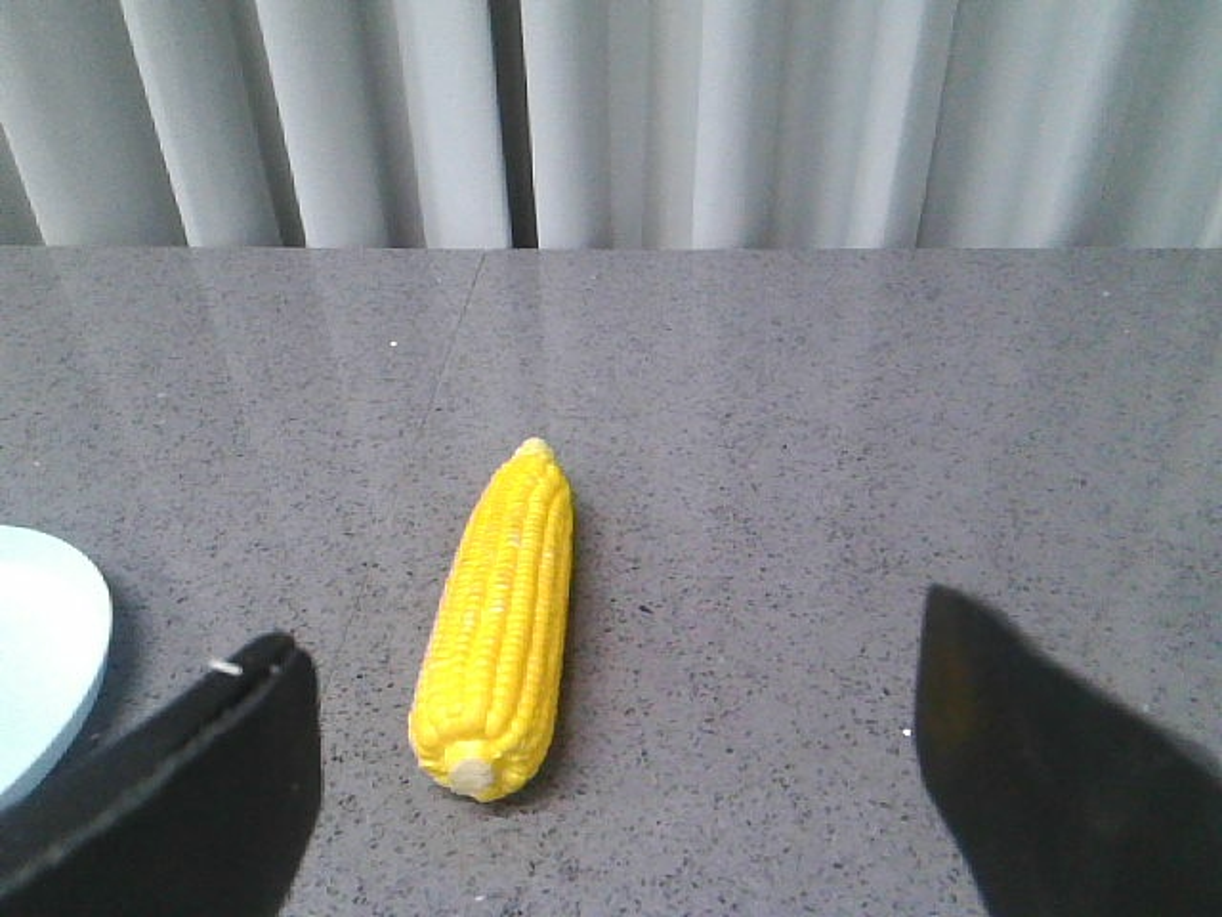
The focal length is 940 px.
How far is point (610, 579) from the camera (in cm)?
41.2
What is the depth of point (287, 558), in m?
0.43
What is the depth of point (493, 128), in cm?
66.3
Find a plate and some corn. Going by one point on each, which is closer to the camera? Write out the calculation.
Plate: pixel (52, 591), depth ≈ 39.2 cm
Corn: pixel (482, 721), depth ≈ 29.9 cm
Compare the depths: 29.9 < 39.2
Closer: corn
